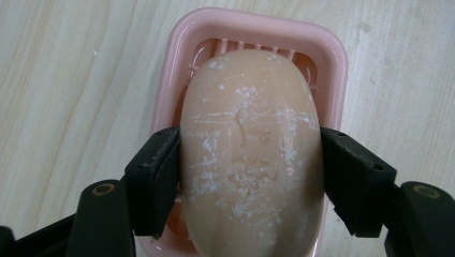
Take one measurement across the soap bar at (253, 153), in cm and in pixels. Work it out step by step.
Actual size: about 5.1 cm
Edges: (180, 153), (321, 153)
Size in the image = 321 - 180 = 141 px
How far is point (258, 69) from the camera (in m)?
0.085
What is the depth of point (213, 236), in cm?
7.6
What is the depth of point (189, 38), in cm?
11.5
